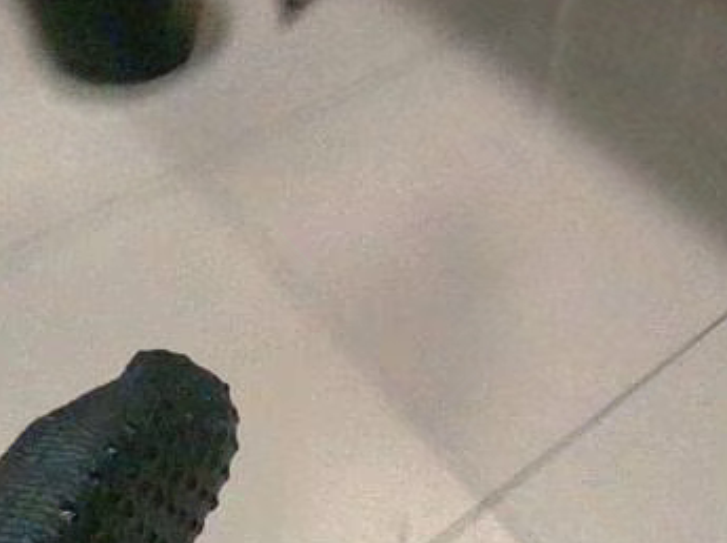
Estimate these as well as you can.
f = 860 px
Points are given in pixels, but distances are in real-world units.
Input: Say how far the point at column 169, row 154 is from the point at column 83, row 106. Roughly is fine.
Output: Roughly 148mm in a straight line.
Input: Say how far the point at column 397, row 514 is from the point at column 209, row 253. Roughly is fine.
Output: Roughly 362mm in a straight line.
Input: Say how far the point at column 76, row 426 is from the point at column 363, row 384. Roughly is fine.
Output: Roughly 771mm in a straight line.
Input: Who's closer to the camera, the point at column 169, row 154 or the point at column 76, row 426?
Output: The point at column 76, row 426, by the look of it.
